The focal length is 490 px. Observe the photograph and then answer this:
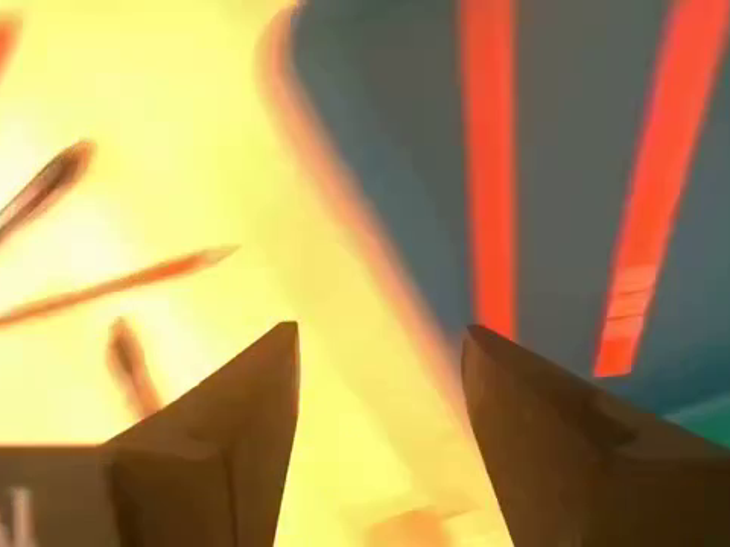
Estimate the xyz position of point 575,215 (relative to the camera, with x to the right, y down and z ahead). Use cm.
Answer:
(9.2, -2.6, 22.1)

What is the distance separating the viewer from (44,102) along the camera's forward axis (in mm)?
224

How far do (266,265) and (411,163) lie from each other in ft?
0.285

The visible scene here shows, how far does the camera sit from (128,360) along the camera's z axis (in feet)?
0.911

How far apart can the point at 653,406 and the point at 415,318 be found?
0.127 m

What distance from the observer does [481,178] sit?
0.720 feet

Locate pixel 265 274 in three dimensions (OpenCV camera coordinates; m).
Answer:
(-0.051, 0.000, 0.249)

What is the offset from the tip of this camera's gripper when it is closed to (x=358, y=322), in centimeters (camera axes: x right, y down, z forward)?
(-0.8, 0.7, 14.5)

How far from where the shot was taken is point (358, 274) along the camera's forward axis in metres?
0.244

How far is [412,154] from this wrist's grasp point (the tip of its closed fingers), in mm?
131

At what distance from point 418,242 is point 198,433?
18.3 centimetres

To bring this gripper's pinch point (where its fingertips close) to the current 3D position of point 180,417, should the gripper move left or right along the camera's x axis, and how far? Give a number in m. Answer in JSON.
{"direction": "left", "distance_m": 0.029}

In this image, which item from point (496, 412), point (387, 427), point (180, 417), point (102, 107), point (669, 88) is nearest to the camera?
point (180, 417)

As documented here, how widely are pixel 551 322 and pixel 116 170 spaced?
8.82 inches

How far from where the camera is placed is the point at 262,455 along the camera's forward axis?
7.4 cm

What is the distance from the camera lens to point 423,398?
0.269 meters

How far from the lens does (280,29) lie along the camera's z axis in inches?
8.04

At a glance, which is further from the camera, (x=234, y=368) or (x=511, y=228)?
(x=511, y=228)

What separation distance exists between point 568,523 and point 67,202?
0.854 feet

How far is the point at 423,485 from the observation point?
29.2 cm

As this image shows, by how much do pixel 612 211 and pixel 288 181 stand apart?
14.4 cm

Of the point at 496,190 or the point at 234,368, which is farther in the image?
the point at 496,190

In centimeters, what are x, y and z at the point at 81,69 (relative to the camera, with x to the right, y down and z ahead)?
(-13.0, -9.4, 21.7)

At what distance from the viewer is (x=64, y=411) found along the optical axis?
11.69 inches

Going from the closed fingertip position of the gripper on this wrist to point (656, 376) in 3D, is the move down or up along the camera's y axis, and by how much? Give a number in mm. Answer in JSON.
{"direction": "down", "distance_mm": 32}

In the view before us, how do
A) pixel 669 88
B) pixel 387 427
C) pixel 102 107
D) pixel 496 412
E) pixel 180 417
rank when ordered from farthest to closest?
pixel 387 427
pixel 102 107
pixel 669 88
pixel 496 412
pixel 180 417

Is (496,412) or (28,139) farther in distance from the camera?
(28,139)
